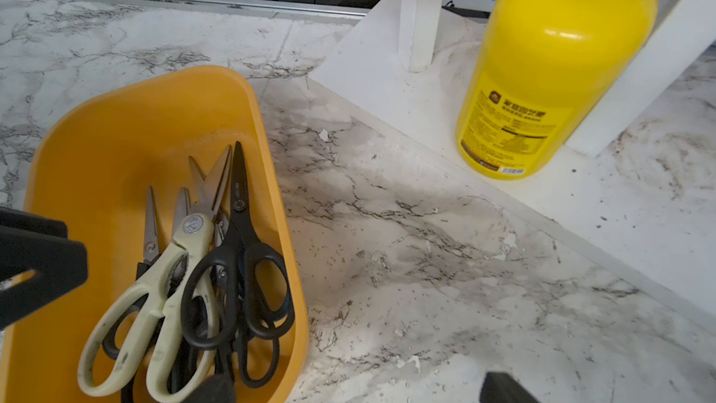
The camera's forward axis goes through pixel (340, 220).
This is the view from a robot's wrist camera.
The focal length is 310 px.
How is the black-handled scissors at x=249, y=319 positioned relative to the gripper's fingertips? Answer with x, y, z in mm, where the camera axes are x right, y down, z forward. Answer: (-61, 7, 96)
Determine the 3D coordinates of the yellow bottle in the camera frame, defined as x right, y down, z forward, and express them in mm. Answer: (105, -90, 140)
